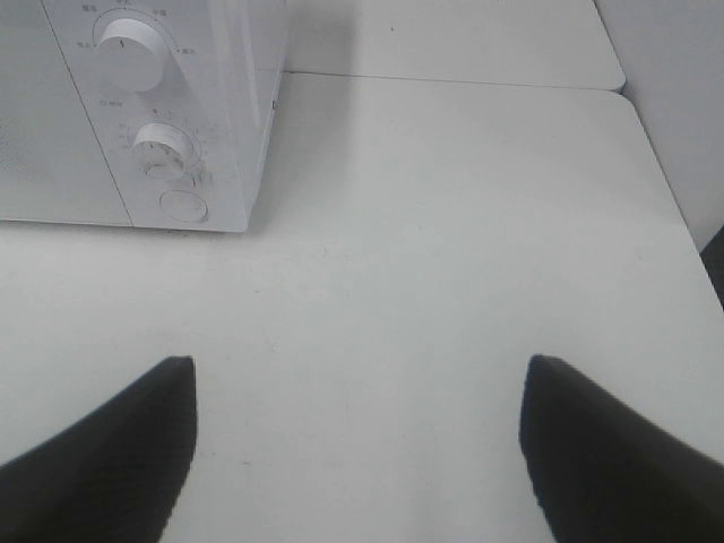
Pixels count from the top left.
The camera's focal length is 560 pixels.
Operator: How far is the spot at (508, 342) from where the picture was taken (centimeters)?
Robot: 43.4 centimeters
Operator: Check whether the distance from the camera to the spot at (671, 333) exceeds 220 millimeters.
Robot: yes
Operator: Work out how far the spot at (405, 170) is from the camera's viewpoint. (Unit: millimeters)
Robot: 545 millimeters
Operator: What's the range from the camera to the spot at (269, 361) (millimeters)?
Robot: 413 millimeters
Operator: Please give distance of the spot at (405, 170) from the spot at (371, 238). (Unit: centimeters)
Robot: 9.3 centimeters
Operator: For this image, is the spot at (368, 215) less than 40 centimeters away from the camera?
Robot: no
